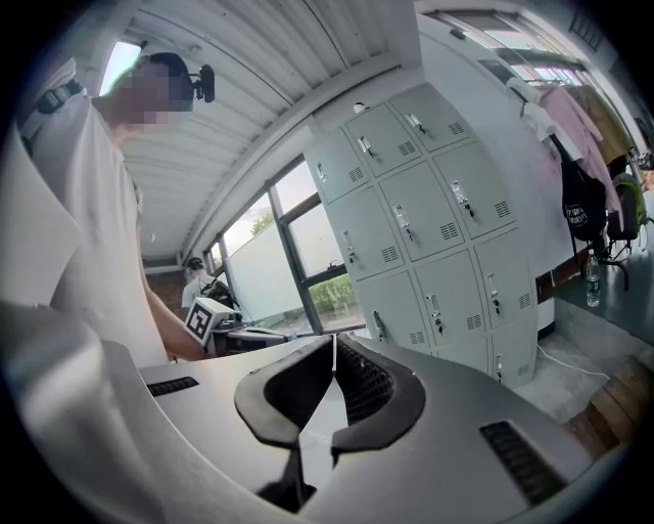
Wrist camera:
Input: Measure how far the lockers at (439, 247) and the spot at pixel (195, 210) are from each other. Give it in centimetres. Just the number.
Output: 359.7
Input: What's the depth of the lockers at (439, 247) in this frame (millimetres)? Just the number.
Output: 591
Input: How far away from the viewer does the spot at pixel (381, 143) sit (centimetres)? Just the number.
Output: 64.0
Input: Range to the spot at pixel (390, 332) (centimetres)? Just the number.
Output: 72.3
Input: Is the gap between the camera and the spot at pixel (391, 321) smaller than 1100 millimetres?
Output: Yes
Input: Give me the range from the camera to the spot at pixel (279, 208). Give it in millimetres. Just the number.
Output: 1927
